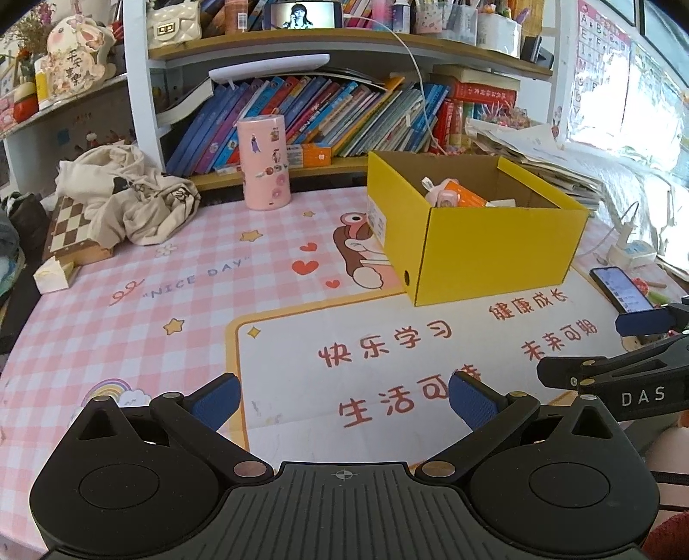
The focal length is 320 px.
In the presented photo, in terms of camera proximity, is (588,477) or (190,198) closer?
(588,477)

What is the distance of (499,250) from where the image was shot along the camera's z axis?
0.32 meters

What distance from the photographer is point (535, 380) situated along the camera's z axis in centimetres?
26.8

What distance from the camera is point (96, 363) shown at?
0.893 feet

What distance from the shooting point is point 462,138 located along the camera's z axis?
0.72 meters

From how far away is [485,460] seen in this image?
6.3cm

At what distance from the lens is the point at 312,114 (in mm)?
597

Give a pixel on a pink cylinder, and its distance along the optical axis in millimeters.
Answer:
[264, 164], 492 millimeters

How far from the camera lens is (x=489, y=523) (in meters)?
0.04

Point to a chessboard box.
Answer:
[71, 233]

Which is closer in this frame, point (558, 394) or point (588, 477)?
point (588, 477)

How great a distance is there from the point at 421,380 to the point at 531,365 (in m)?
0.12

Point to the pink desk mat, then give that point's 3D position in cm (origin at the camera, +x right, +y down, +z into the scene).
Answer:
(172, 302), at (-21.2, 0.6, 35.5)

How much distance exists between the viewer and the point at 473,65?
0.59m

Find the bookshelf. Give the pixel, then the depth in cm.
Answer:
(345,112), 61.4 cm

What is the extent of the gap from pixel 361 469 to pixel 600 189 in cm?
76.9

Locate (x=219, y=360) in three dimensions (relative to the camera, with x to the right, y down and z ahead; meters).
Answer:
(-0.122, 0.061, 0.289)

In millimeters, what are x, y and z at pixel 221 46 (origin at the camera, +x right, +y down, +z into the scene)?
(-235, -476, 439)

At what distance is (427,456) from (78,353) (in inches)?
15.29

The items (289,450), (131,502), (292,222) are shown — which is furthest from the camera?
(292,222)

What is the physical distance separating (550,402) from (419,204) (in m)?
0.23

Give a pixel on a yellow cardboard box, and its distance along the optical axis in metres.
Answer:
[495, 254], 0.324 metres
